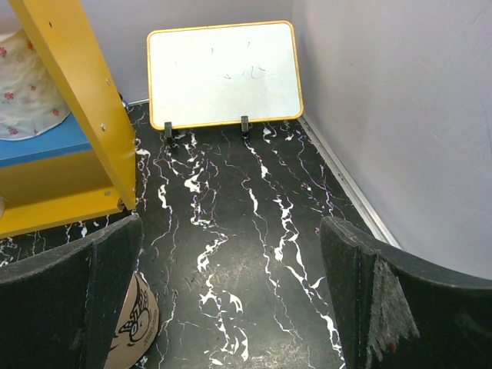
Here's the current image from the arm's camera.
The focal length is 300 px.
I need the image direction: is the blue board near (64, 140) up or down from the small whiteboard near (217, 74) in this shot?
down
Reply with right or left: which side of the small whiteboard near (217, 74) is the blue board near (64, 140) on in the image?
left
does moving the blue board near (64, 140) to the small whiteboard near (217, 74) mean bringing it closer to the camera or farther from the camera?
farther
